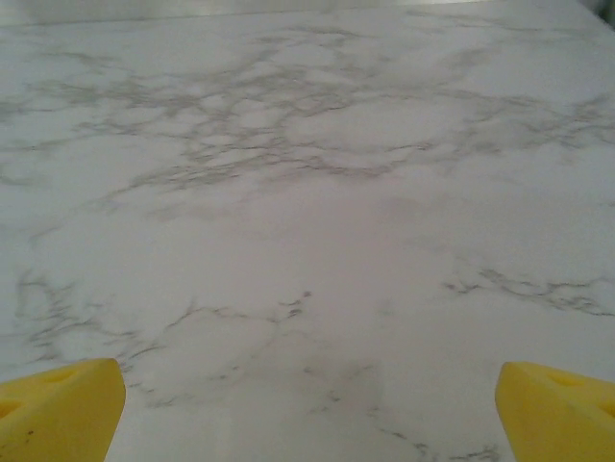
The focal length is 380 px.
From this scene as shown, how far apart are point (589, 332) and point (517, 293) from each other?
3.1 centimetres

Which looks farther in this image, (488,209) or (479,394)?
(488,209)

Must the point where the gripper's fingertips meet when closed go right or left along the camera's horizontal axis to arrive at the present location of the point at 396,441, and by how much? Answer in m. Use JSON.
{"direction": "right", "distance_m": 0.032}

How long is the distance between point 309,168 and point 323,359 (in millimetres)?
120

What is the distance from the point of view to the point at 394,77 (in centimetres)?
30.0

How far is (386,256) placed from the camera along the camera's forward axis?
7.43 inches

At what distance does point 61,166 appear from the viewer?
24.9 centimetres

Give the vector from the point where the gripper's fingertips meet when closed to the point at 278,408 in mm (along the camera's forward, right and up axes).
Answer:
(52, -12, -31)

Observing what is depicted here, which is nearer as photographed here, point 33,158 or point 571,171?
point 571,171

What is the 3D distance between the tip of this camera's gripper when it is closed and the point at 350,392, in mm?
63

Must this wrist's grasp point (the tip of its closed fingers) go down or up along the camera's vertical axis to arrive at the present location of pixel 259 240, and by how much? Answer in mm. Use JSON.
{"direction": "up", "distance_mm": 33}

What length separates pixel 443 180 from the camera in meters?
0.222

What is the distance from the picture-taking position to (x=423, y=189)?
8.58 inches

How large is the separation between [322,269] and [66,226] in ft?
0.486

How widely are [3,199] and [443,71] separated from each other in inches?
12.78

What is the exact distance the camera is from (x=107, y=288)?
0.185 meters

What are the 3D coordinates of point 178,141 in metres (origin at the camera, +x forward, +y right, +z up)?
(0.260, -0.089, 0.064)

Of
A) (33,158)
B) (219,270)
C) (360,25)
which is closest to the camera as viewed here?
(219,270)

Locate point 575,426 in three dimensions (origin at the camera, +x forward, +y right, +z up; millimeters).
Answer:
(68, 48, -35)

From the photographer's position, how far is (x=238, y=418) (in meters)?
0.144

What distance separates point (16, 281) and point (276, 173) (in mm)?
149

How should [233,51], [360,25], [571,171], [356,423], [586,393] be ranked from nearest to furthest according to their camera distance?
[586,393]
[356,423]
[571,171]
[233,51]
[360,25]

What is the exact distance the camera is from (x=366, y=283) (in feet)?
0.588

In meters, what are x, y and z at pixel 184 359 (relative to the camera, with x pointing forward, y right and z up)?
(0.160, -0.052, -0.053)

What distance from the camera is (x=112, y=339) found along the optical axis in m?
0.167

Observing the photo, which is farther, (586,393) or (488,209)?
(488,209)

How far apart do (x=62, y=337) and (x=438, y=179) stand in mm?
211
